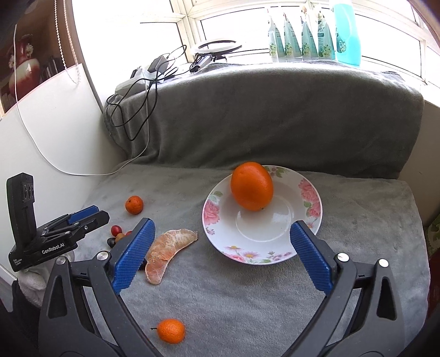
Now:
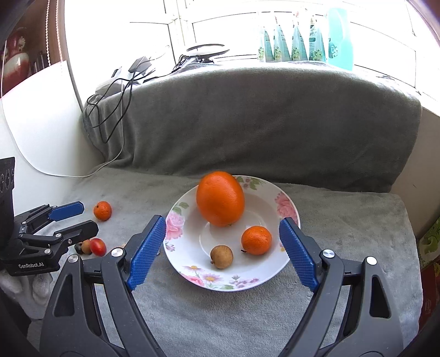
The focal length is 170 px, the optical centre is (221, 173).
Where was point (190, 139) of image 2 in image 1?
[218, 134]
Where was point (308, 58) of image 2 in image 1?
[318, 53]
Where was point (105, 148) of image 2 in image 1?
[128, 146]
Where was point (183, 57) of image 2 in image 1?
[198, 55]
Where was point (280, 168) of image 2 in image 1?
[300, 158]
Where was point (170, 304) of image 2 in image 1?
[211, 284]
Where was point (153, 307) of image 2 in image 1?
[194, 289]
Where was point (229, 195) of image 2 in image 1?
[261, 182]
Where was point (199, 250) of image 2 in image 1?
[236, 232]
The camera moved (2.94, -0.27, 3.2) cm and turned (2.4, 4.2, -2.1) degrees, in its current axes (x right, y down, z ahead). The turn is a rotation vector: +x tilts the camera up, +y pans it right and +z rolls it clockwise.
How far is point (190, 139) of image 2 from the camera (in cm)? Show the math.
Match in image 1: (218, 134)
Lens distortion: small
Without the rotation = (218, 134) rotated by (-2.4, -4.2, 2.1) degrees = (207, 141)
Shift in x = 207 - 190 = 17 px
Pixels from centre = 207 - 221 = -14 px
Depth = (focal length · move right - pixels from centre · move ahead) / shift = (170 · 2.94 - (-14) · 3.2) / 17 = (499.8 - (-44.8)) / 17 = 544.6 / 17 = 32.0 cm
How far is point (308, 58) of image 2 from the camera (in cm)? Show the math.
Match in image 1: (318, 53)
Lens distortion: too large to triangulate
Estimated depth ≈ 43.4 cm
